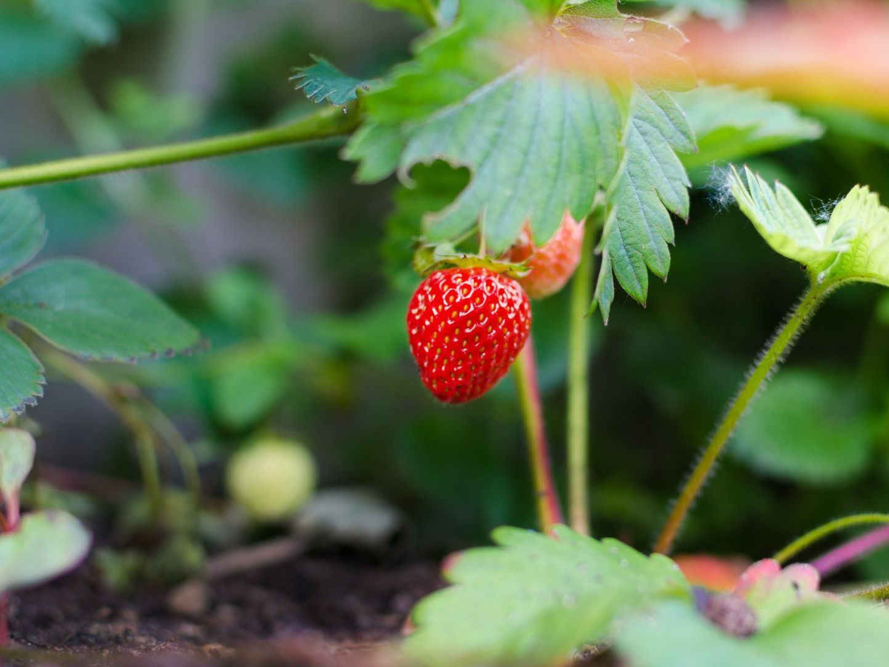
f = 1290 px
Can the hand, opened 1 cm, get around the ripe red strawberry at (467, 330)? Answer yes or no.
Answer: no
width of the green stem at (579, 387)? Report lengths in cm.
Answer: I'd say 0.3 cm.
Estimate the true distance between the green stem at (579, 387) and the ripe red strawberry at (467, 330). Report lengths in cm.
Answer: Straight line: 5.4 cm.
